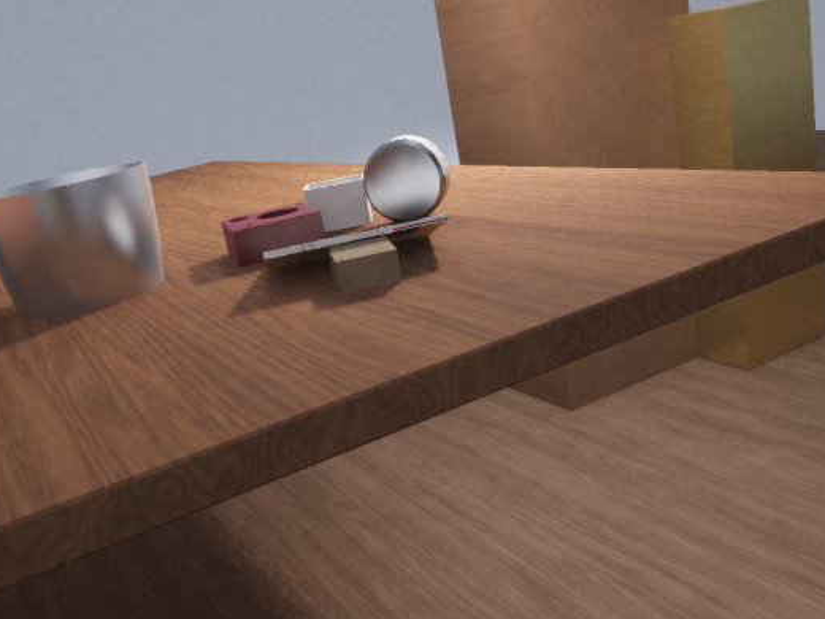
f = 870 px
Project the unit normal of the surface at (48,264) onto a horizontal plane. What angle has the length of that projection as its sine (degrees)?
85
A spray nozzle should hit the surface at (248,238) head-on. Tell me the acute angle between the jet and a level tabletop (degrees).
1
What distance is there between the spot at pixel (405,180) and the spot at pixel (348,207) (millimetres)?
79
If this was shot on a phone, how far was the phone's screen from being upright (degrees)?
16
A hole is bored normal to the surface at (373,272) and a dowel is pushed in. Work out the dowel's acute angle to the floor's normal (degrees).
90
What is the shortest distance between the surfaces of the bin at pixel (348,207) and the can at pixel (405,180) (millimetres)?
8
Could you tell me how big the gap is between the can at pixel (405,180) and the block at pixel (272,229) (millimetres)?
58
